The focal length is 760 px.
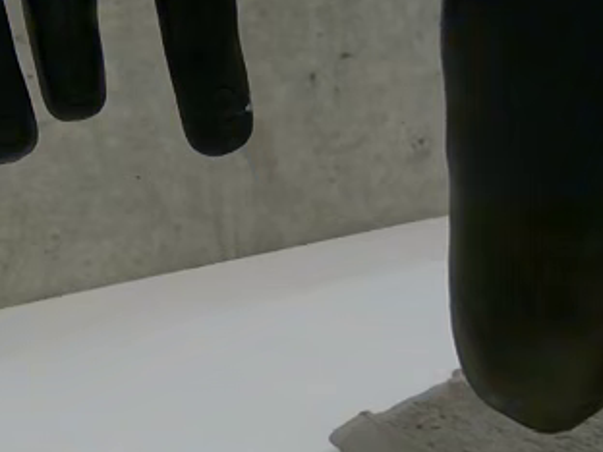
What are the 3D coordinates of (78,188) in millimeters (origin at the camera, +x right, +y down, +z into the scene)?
(-185, -32, 616)

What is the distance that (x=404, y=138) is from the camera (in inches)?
30.23

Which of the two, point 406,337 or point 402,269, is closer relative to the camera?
point 406,337

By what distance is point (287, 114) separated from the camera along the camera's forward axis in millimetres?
704

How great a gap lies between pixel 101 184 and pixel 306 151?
196mm

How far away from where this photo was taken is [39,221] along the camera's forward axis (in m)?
0.602

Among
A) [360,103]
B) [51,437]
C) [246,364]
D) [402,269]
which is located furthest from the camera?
[360,103]

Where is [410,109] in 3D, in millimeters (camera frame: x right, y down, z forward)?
(103, -112, 768)

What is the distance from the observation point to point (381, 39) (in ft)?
2.442

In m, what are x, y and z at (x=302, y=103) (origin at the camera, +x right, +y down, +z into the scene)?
(-0.001, -0.111, 0.710)

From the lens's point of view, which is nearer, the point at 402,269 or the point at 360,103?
the point at 402,269

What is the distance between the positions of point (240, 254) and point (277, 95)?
0.480 ft

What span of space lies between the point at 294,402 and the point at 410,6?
51.3 cm

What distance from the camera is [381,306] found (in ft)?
1.615

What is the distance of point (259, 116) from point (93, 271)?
20.3 centimetres

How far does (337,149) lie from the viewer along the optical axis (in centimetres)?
73.3

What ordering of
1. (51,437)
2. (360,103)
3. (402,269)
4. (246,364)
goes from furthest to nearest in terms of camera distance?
(360,103), (402,269), (246,364), (51,437)

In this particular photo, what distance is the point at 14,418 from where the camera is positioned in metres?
0.350

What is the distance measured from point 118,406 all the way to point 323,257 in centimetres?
33.1

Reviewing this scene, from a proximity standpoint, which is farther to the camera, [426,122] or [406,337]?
[426,122]

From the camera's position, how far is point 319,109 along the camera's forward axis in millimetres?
720

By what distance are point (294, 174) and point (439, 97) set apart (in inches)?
6.90

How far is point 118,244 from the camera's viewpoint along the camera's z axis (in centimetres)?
63.7
